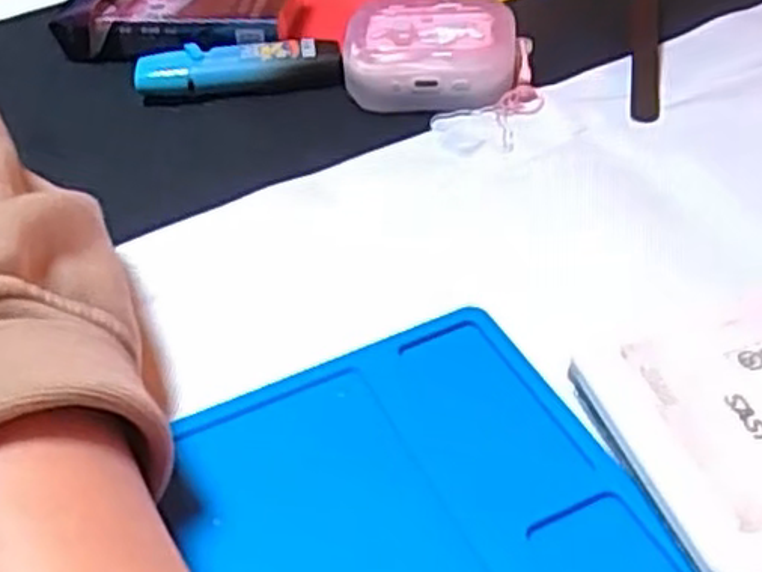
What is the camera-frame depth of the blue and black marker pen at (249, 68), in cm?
40.6
